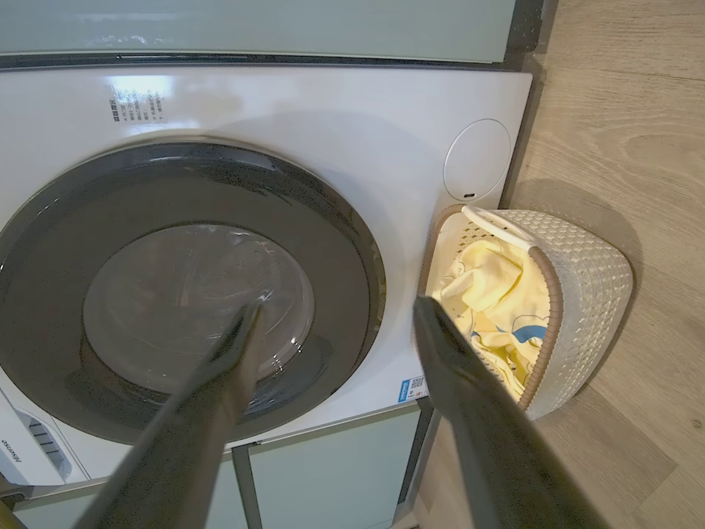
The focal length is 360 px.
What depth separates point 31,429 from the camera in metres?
0.451

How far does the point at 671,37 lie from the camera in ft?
1.099

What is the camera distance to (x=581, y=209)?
0.454 meters

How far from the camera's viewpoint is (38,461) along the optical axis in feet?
1.567

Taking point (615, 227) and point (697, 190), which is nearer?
point (697, 190)

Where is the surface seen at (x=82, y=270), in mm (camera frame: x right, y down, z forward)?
(-303, 7, 385)

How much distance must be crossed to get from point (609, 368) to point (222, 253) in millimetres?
504

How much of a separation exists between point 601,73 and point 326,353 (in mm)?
499

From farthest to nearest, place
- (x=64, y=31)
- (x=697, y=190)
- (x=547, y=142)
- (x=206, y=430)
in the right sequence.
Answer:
(x=547, y=142)
(x=697, y=190)
(x=64, y=31)
(x=206, y=430)

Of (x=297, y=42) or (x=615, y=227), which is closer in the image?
(x=297, y=42)

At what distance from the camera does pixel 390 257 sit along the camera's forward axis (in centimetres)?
52.6

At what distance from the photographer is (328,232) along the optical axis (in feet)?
1.385

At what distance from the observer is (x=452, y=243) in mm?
520

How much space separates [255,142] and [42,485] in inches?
23.90

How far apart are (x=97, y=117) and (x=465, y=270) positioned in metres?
0.433

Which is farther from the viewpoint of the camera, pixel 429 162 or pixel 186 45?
pixel 429 162

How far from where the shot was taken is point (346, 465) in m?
0.770

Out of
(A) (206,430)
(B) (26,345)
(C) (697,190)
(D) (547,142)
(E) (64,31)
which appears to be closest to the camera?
(A) (206,430)

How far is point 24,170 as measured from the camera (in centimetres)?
31.6

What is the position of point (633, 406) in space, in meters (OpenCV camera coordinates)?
(0.333, 0.169, 0.423)

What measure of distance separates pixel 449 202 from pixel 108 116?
16.36 inches

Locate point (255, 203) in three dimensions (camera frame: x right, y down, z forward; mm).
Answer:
(-104, -64, 380)

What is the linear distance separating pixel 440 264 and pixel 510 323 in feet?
0.479
